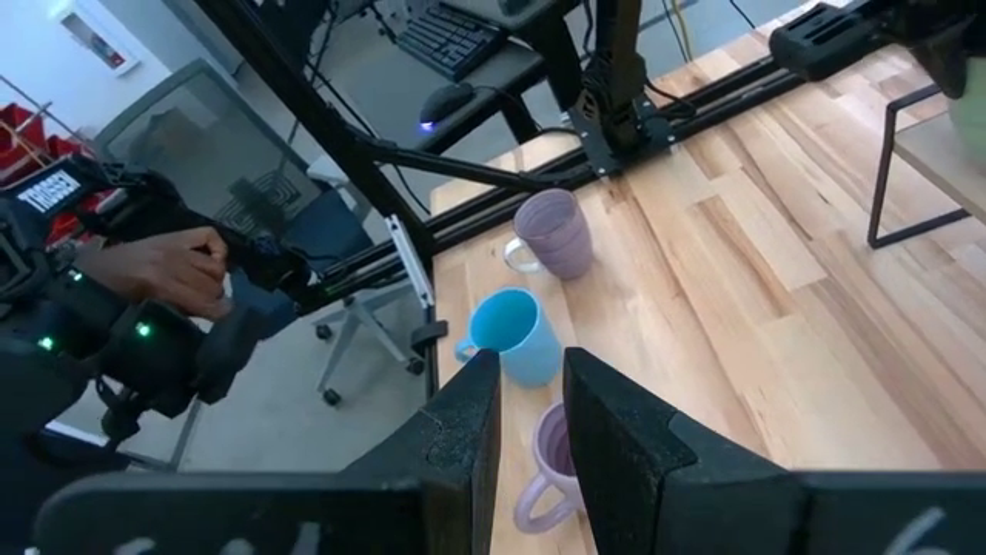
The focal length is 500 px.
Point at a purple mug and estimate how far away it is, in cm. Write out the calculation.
Pixel: (549, 221)
Endpoints: (548, 190), (548, 270)
Span in the image = 270 - 190 = 80 px
Actual span: about 10.3 cm
Depth = focal length * actual span / span in the image = 500 * 10.3 / 80 = 64.4 cm
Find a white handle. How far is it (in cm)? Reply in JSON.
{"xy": [526, 267], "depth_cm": 67.2}
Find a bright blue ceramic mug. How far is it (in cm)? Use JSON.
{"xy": [498, 333], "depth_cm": 59.7}
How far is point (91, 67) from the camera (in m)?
3.993
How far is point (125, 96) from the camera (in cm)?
417.2
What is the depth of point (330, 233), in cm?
172.6
